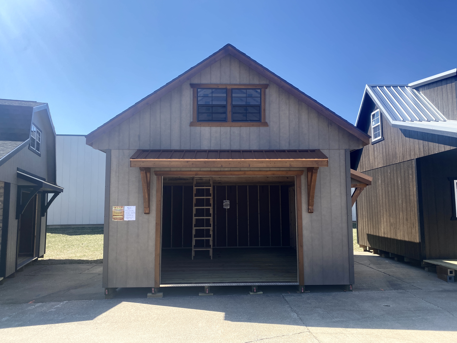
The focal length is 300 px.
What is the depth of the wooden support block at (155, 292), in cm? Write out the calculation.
Opposite edges: (147, 294), (162, 293)
True size ≈ 36.7 cm
Apparent size = √((162 - 147)² + (294 - 293)²) = 15 px
Distance from the camera = focal length · true size / apparent size = 300 · 36.7 / 15 = 734.0 cm
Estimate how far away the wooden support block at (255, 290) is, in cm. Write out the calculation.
Opposite edges: (248, 292), (262, 292)
True size ≈ 33.7 cm
Apparent size = 262 - 248 = 14 px
Distance from the camera = focal length · true size / apparent size = 300 · 33.7 / 14 = 722.1 cm
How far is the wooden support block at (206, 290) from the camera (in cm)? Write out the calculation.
Opposite edges: (198, 294), (213, 294)
True size ≈ 34.6 cm
Apparent size = 213 - 198 = 15 px
Distance from the camera = focal length · true size / apparent size = 300 · 34.6 / 15 = 692.0 cm
